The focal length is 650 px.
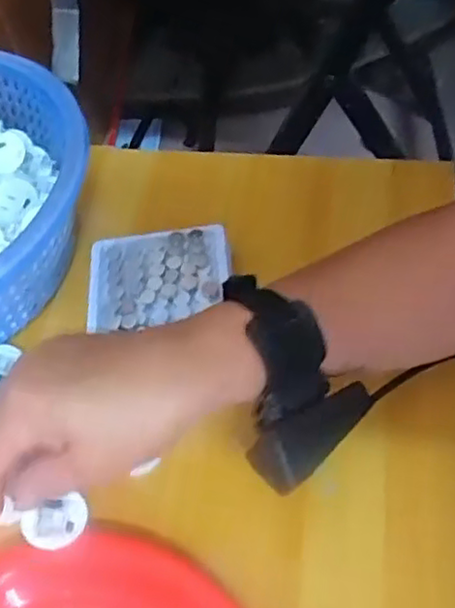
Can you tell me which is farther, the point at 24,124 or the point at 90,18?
the point at 90,18

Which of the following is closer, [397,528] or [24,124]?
[397,528]

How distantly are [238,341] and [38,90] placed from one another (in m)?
0.295

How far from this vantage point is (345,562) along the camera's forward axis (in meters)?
0.382

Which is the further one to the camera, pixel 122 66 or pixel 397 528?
pixel 122 66

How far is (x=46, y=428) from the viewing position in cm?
30.4

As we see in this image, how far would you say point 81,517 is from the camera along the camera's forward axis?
36.3 centimetres

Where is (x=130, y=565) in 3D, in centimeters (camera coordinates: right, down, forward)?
(-5.4, 14.4, 37.8)

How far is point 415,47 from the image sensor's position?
130.4cm

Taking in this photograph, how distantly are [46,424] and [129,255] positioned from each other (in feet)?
0.647

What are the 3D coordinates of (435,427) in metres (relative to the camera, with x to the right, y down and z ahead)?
(0.128, 0.074, 0.402)

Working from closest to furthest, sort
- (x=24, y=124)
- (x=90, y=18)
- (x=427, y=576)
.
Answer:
(x=427, y=576), (x=24, y=124), (x=90, y=18)

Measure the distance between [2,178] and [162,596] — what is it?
1.046 feet

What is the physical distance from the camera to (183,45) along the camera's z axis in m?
1.321

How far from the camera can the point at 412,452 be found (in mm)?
401

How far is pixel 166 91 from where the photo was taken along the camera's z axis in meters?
1.359

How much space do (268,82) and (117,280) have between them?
1.002 m

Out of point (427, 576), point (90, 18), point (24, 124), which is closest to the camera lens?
point (427, 576)

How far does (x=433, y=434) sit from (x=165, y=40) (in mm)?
1137

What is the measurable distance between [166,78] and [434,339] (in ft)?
3.648

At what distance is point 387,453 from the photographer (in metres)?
0.402

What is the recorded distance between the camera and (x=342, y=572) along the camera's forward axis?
38.0 centimetres

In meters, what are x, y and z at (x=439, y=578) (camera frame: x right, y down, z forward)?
(0.121, 0.155, 0.378)
